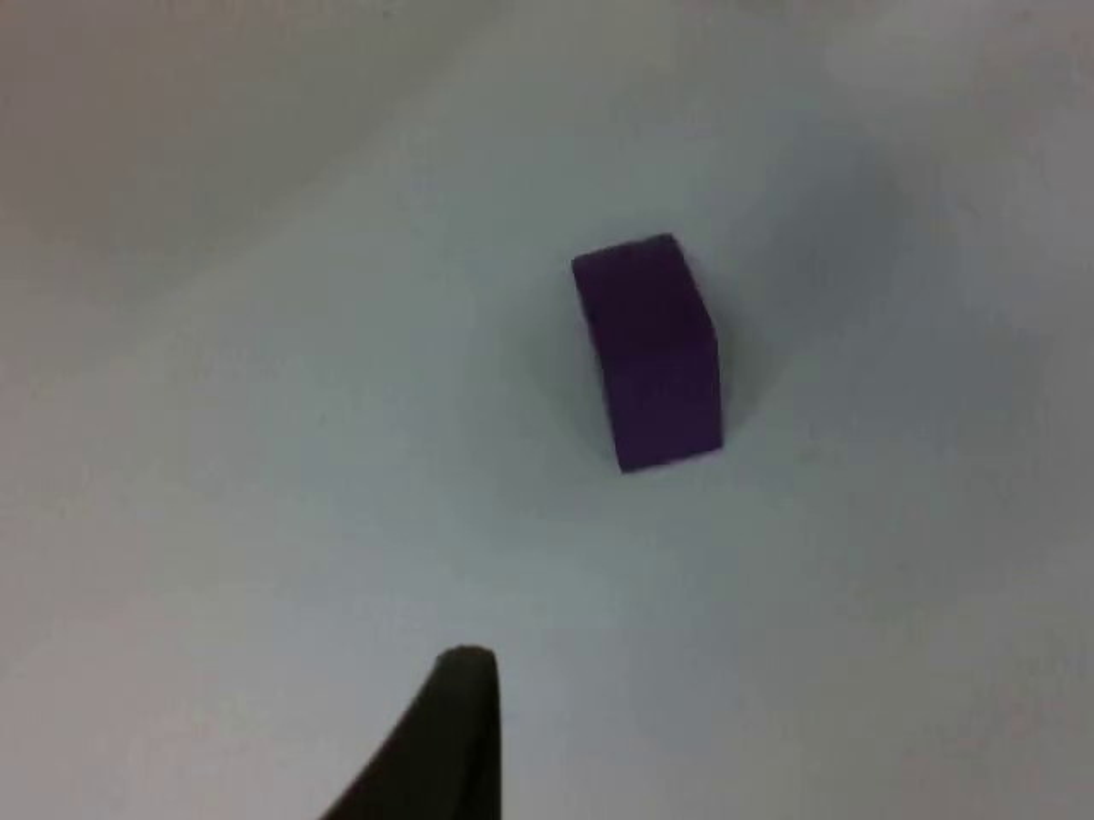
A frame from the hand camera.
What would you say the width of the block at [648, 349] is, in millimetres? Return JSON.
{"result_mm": 28}
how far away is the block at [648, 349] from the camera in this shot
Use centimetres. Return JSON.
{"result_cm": 25.0}
